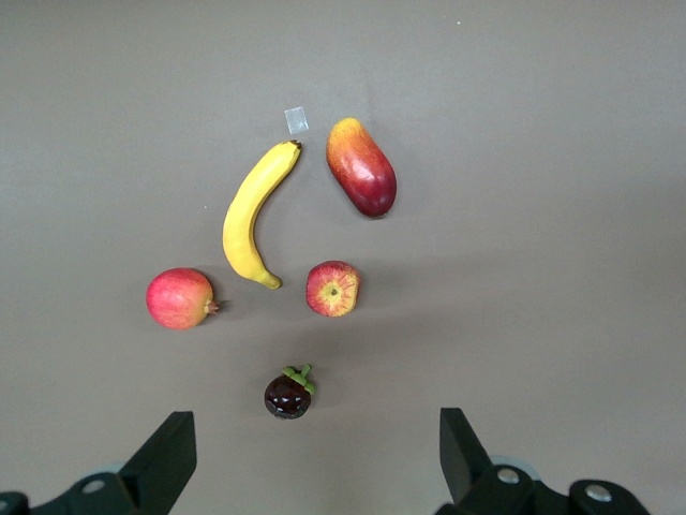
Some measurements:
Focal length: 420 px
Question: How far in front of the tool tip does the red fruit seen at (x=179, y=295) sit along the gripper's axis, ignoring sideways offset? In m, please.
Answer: 0.335

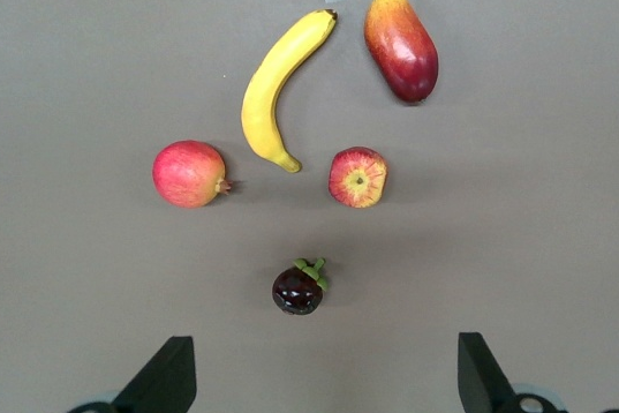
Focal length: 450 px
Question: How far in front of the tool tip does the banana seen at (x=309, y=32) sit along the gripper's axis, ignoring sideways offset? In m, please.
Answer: 0.335

